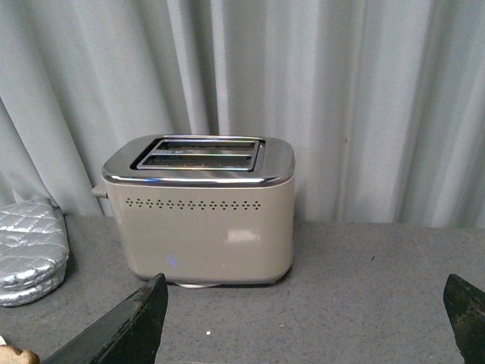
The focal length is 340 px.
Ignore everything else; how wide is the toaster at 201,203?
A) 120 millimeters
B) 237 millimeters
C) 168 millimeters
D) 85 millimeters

B

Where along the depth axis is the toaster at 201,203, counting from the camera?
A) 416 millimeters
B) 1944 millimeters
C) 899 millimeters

A

